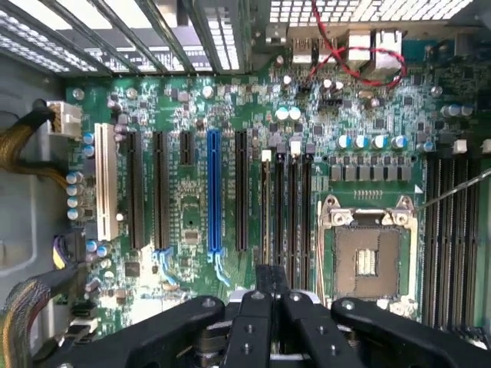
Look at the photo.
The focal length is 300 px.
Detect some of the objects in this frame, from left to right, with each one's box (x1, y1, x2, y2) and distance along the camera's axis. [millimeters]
- black cable bundle: [0, 104, 67, 188], 165 mm
- green computer motherboard: [67, 57, 489, 336], 226 mm

